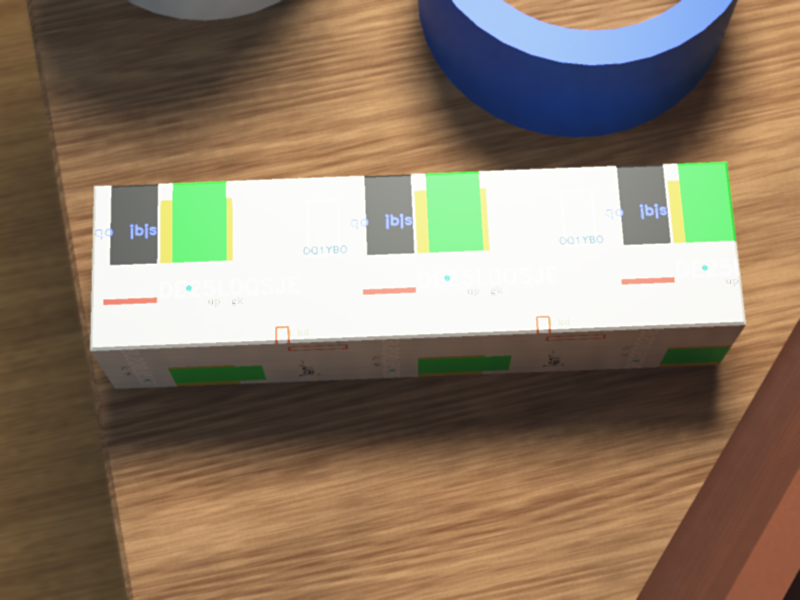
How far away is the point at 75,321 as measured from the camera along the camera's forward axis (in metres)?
1.261

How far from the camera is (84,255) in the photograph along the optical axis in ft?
1.539

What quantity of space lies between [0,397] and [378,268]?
0.876 meters

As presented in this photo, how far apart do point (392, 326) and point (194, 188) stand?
67 mm

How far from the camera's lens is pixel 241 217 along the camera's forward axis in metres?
0.430

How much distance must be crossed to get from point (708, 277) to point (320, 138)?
12.9 centimetres

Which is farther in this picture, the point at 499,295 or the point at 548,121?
the point at 548,121

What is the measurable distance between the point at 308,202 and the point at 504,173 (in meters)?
0.054

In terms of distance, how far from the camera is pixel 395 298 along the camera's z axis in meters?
0.423

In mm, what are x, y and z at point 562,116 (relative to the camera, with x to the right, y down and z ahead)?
(48, -54, 468)

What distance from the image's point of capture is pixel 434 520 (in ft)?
1.455

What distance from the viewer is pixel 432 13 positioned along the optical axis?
1.532 ft

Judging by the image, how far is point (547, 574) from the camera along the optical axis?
0.438 meters

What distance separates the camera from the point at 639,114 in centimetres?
47.3

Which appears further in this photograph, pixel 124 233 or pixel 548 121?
pixel 548 121

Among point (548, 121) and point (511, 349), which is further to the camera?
point (548, 121)

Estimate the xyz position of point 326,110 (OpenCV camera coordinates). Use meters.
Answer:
(-0.023, -0.058, 0.484)

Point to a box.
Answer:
[414,275]
